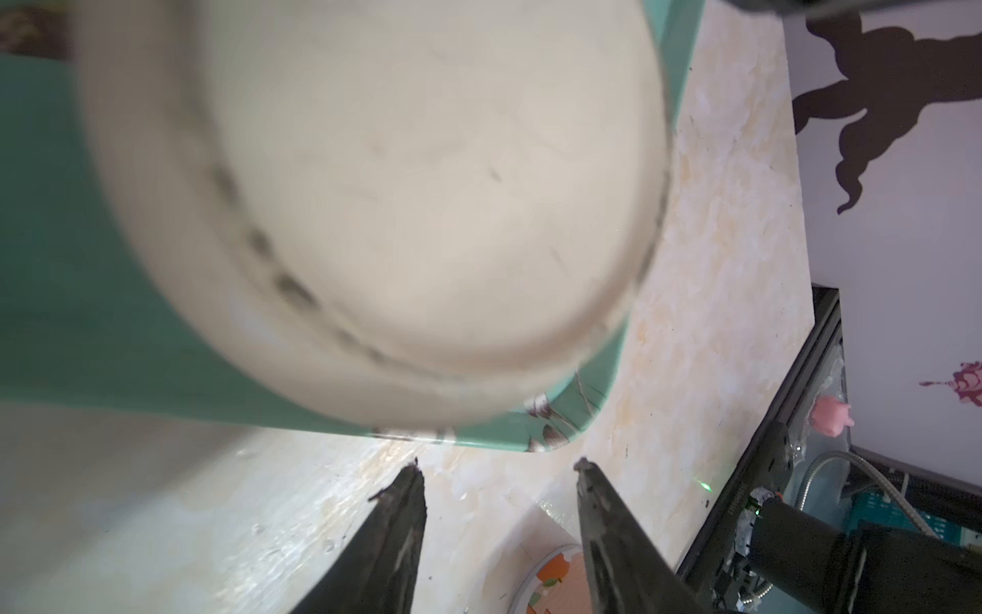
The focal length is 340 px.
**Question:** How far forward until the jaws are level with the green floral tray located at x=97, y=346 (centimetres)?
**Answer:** Approx. 1.4 cm

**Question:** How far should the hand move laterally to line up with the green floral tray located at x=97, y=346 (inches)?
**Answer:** 4.1 in left

